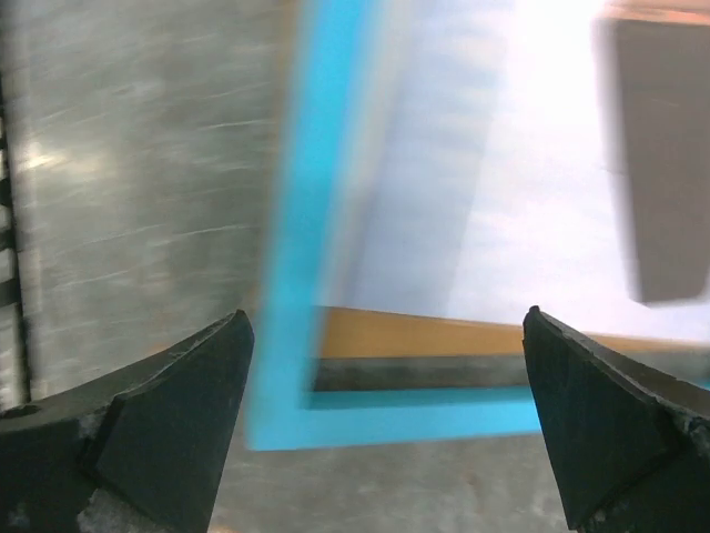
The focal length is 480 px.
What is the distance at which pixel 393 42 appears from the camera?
172mm

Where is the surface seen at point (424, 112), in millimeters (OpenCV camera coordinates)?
(27, -60, 185)

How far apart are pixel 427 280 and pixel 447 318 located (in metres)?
0.02

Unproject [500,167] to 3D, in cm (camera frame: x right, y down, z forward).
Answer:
(6.2, -4.2, 20.0)

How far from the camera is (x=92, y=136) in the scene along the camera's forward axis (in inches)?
6.53

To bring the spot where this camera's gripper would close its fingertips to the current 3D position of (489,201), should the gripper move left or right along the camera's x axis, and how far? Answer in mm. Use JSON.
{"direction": "right", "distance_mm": 49}

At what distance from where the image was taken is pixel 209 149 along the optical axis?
177 millimetres

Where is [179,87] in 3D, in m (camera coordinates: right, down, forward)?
(-0.059, -0.061, 0.167)

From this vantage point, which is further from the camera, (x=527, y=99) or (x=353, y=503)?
(x=353, y=503)

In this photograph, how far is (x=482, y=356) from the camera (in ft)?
0.82

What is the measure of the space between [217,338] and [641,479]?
0.10 metres

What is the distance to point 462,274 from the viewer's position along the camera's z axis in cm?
21.8

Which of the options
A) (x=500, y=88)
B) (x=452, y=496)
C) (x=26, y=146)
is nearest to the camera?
(x=26, y=146)

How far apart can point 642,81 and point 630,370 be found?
168 millimetres

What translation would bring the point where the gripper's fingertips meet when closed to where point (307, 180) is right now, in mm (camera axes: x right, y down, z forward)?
(-26, -47, 21)

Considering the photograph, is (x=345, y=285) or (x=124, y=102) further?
(x=345, y=285)

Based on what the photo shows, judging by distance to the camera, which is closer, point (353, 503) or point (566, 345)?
point (566, 345)

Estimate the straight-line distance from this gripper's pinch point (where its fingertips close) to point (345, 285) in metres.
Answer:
0.07

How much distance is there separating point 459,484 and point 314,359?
136mm

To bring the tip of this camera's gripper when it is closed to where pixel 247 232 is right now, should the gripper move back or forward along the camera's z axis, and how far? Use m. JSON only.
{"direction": "forward", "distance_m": 0.043}

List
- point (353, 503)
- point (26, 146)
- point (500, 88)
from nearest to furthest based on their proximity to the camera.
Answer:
1. point (26, 146)
2. point (500, 88)
3. point (353, 503)

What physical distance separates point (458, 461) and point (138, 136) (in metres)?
0.23

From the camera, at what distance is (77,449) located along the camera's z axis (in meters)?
0.07

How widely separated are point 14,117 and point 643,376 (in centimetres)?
19.0

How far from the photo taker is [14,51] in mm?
152

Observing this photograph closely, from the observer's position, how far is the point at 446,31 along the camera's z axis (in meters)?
0.17

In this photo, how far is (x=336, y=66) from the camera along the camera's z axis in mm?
160
